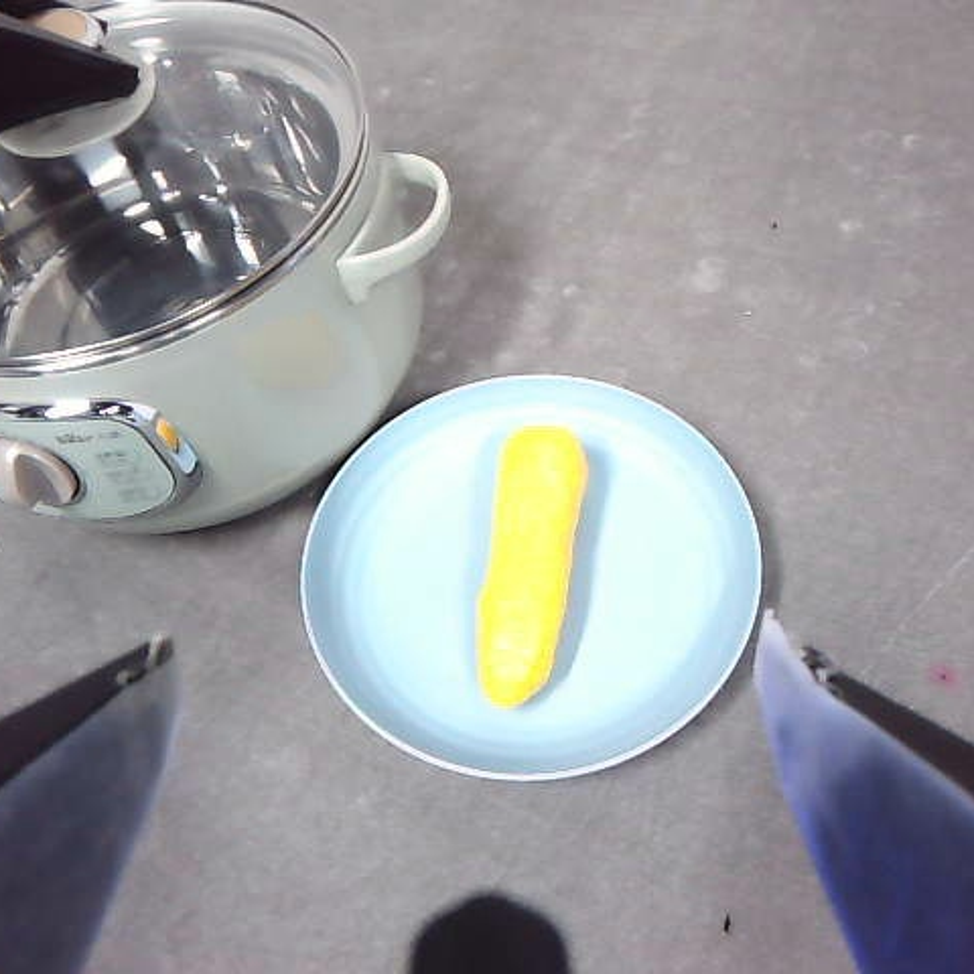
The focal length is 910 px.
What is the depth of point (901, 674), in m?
0.370
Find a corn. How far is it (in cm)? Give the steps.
Pixel: (530, 559)
Opposite edges: (509, 706), (549, 427)
Size in the image = sqrt((549 - 509)^2 + (706 - 427)^2) = 282 px
Real size ≈ 12.5 cm
Distance = focal length * real size / size in the image = 910 * 12.5 / 282 = 40.3 cm
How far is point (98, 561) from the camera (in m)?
0.451
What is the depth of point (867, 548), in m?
0.402
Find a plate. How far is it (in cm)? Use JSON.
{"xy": [662, 528], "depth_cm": 41.6}
